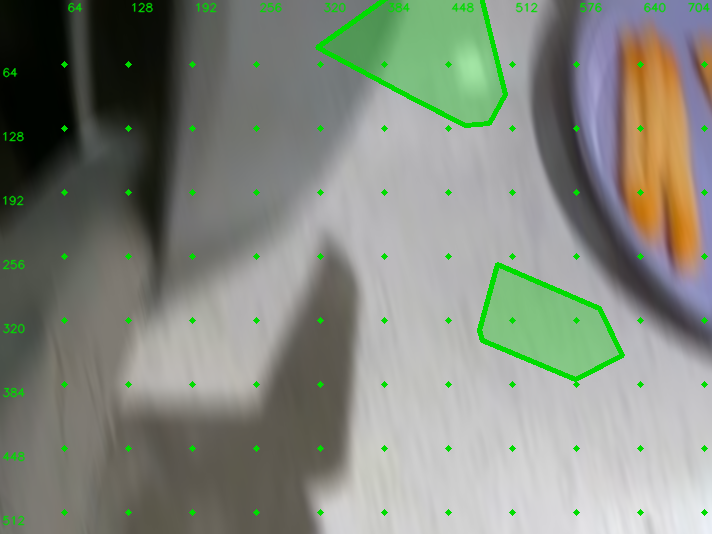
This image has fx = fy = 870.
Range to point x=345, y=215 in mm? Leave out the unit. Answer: 268
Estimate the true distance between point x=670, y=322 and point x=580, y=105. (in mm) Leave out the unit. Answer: 79
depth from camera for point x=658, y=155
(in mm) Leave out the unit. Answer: 300
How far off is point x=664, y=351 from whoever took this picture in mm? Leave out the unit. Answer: 281
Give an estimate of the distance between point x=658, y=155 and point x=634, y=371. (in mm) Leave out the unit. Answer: 79
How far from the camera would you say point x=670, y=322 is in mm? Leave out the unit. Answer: 285
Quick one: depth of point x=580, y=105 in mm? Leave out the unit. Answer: 285
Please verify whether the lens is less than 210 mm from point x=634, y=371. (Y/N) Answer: N.
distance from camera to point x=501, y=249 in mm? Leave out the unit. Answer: 277
